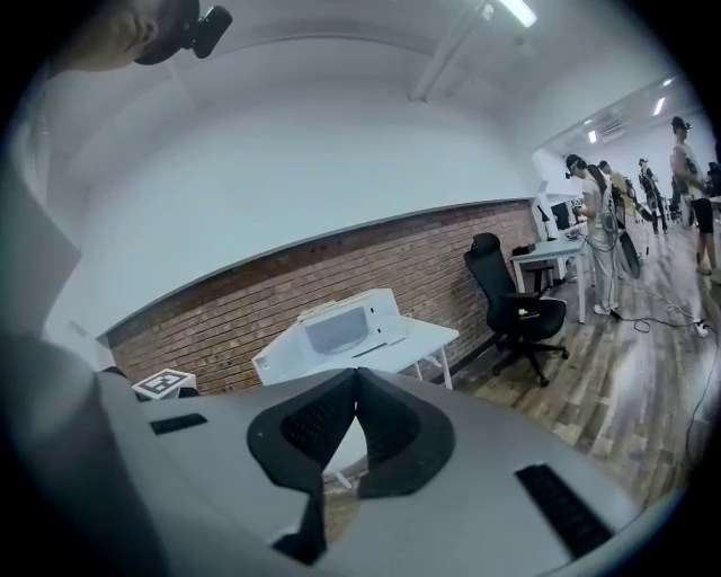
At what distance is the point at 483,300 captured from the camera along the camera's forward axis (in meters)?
1.464

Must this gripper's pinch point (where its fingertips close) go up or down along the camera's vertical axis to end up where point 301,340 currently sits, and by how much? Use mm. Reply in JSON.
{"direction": "down", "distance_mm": 159}

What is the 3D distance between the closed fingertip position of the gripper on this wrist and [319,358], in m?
0.721

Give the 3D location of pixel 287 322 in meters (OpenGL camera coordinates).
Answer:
(-0.482, -0.231, -1.075)

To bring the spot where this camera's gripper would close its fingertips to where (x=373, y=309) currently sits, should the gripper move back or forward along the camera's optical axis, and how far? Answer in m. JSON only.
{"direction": "forward", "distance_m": 0.666}

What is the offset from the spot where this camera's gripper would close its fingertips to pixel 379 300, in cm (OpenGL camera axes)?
(9.1, -0.1, -64.6)

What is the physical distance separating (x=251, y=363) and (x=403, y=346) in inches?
40.22

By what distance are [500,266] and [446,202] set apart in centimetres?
70.5

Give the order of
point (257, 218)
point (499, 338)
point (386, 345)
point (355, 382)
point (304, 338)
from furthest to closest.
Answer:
1. point (499, 338)
2. point (257, 218)
3. point (386, 345)
4. point (304, 338)
5. point (355, 382)

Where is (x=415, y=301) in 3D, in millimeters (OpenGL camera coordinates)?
(425, -102, -1283)

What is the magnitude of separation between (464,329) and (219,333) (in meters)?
1.986

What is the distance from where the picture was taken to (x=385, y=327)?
0.763 meters

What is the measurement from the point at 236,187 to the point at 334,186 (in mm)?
650

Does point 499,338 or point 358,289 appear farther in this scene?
point 499,338

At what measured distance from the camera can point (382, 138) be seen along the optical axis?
43.89 inches

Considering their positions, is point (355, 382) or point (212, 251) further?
point (212, 251)

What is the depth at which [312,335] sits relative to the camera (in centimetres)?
79.6

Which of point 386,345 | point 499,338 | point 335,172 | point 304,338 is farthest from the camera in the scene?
point 499,338

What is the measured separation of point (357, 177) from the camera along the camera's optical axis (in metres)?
1.064

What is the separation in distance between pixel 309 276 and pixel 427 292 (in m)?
0.908

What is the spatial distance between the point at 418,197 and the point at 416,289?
2.319ft

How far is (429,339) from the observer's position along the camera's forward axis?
0.685 m

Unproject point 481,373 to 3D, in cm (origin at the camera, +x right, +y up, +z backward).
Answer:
(103.6, -72.9, -118.9)

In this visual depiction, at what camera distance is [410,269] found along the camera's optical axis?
1.280 meters

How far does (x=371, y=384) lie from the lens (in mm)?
88

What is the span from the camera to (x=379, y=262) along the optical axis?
48.20 inches

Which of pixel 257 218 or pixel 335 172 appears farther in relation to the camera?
pixel 335 172
